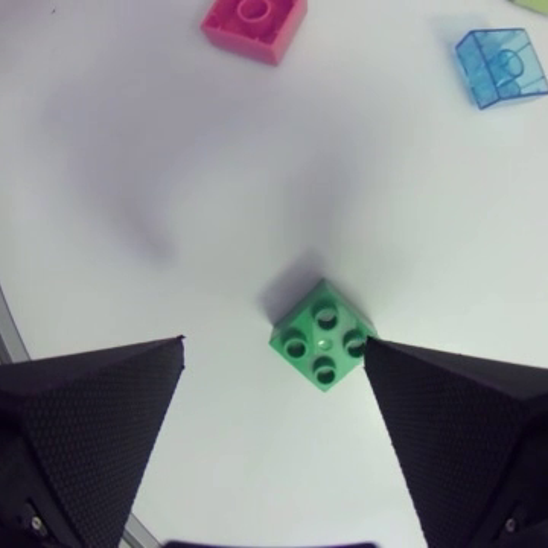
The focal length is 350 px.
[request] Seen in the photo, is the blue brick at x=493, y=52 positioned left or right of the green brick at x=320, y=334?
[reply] right
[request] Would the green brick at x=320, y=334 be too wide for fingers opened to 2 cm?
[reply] yes
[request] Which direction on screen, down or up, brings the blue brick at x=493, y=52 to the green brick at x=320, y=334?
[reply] down
